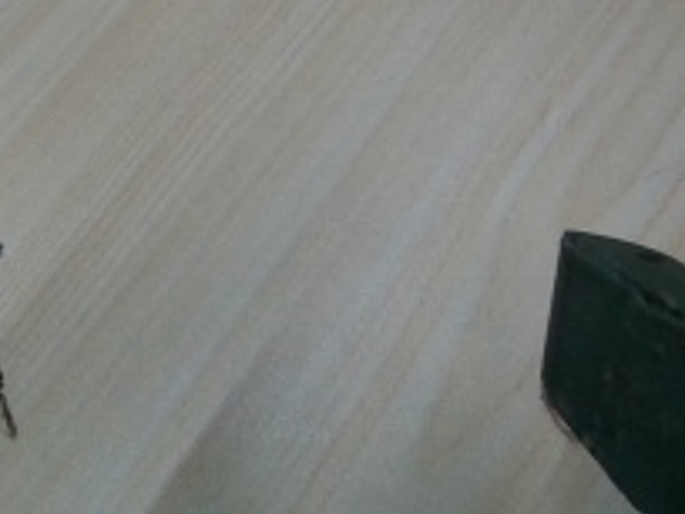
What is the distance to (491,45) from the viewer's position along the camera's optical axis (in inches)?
6.46

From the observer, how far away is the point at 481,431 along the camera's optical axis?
0.129 m

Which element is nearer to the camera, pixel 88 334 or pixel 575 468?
pixel 575 468

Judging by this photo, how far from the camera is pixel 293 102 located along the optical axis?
0.541 feet

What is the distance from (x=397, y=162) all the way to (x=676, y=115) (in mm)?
52

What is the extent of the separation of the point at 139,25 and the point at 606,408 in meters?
0.146

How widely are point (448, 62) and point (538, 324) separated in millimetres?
62

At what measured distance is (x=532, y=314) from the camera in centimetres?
13.7

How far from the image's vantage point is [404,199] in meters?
0.150

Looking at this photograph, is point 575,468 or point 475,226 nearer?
point 575,468

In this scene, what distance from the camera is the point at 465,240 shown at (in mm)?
145

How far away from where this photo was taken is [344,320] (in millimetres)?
141

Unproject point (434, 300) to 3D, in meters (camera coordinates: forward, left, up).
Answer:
(0.140, -0.016, -0.008)

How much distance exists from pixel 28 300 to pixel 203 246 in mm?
41

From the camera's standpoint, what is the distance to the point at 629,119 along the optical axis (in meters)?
0.152

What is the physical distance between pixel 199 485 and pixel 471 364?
2.07 inches

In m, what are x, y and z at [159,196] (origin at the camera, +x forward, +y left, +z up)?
(0.158, 0.041, 0.013)

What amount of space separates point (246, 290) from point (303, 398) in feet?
0.082

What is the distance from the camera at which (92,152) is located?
16.6 cm

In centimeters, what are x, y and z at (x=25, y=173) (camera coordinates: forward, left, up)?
(16.7, 7.7, 2.0)

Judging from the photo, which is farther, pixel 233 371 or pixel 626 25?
pixel 626 25
